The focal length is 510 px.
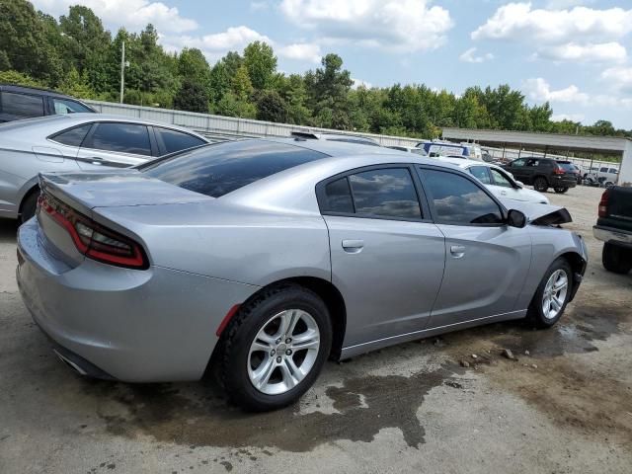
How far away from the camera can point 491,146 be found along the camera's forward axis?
63500mm

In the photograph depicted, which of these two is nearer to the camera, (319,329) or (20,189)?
(319,329)

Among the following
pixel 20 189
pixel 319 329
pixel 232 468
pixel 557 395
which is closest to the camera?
pixel 232 468

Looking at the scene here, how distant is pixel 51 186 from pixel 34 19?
252 feet

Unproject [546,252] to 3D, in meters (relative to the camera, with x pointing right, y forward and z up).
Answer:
(2.03, 4.48, -0.13)

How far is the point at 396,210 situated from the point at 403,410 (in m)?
1.25

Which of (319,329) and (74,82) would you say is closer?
(319,329)

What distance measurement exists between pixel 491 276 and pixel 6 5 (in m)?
76.0

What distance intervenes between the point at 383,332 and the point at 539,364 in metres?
1.54

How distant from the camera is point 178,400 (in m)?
2.89

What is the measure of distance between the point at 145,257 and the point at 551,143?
50440 mm

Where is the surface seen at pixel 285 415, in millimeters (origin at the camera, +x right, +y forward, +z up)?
(-170, 2871, -1004)

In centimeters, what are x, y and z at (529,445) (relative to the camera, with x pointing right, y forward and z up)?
(119, 285, -117)

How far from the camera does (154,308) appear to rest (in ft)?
7.66

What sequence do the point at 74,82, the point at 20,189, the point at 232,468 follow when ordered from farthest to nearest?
the point at 74,82, the point at 20,189, the point at 232,468

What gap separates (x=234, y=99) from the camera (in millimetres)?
58469

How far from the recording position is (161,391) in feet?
9.73

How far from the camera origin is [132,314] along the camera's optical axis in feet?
7.58

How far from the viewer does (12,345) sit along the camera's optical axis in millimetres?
3283

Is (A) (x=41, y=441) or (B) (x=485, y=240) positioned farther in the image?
(B) (x=485, y=240)

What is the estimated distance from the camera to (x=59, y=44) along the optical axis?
77.0m

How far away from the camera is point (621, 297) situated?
6.38 metres

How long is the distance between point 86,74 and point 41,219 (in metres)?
66.0
